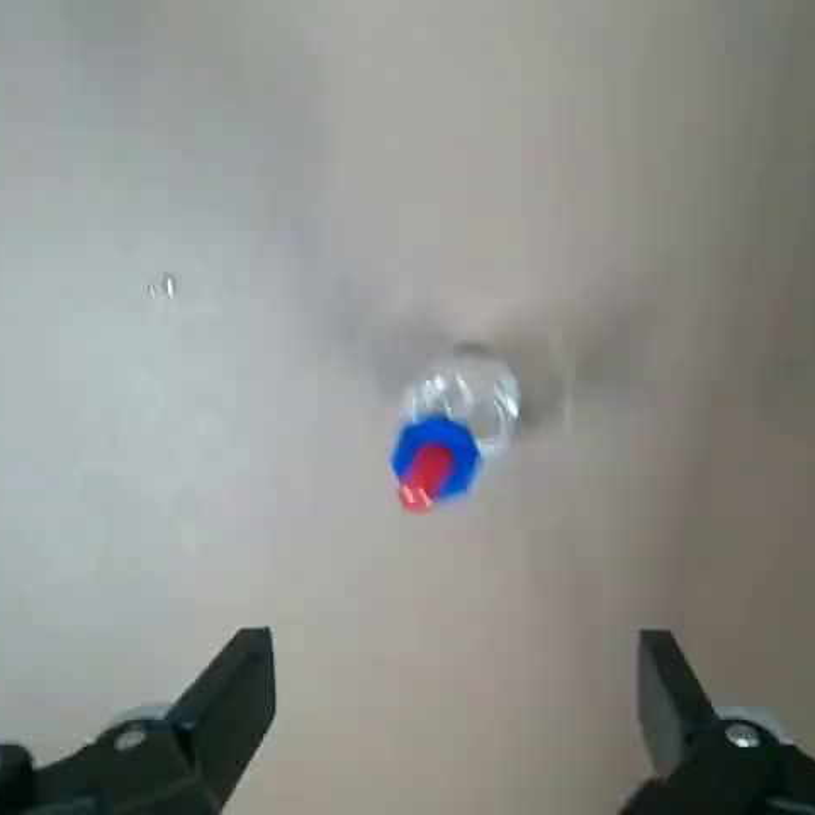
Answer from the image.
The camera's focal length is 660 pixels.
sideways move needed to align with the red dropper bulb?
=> 1.8 centimeters left
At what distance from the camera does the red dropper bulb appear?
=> approximately 25.5 centimeters
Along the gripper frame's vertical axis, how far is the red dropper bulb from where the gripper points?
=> 1.8 centimeters up
